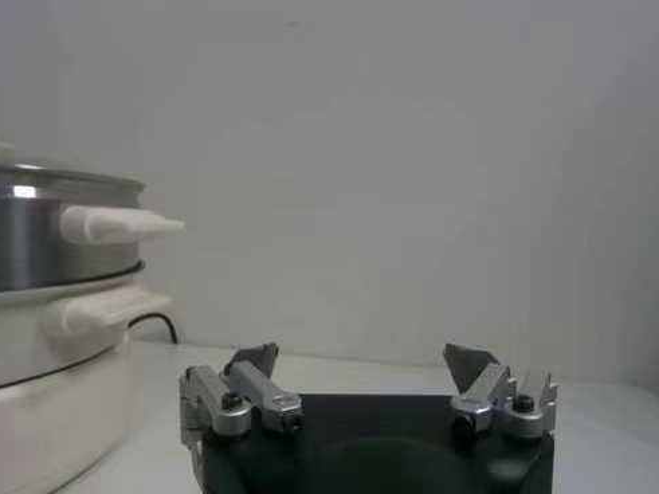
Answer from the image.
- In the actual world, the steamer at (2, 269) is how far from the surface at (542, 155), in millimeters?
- About 582 mm.
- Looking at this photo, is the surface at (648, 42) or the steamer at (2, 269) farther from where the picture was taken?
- The surface at (648, 42).
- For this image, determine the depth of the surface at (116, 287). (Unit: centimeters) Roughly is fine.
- About 33 cm.
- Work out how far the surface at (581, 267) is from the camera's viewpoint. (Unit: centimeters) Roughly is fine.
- About 58 cm.
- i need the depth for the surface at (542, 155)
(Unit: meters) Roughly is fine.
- About 0.57 m.
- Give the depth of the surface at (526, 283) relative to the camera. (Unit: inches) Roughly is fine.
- About 23 in.
